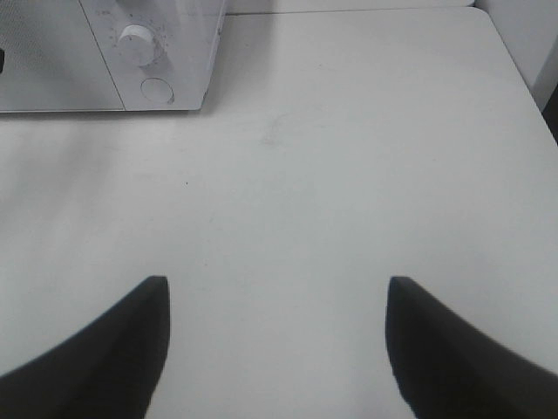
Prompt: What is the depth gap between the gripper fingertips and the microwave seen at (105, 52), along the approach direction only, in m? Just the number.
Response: 0.389

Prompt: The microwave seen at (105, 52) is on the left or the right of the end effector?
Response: left

